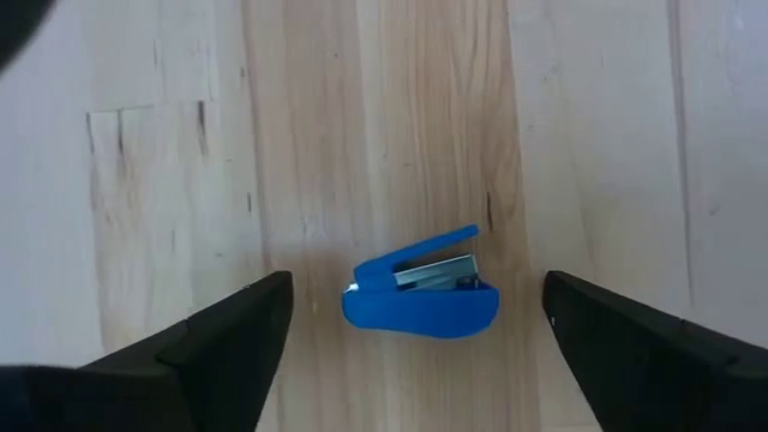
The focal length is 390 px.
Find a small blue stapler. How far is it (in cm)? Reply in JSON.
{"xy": [420, 295], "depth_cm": 9.7}
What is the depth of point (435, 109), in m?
0.113
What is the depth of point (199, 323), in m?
0.072
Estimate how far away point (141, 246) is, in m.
0.119
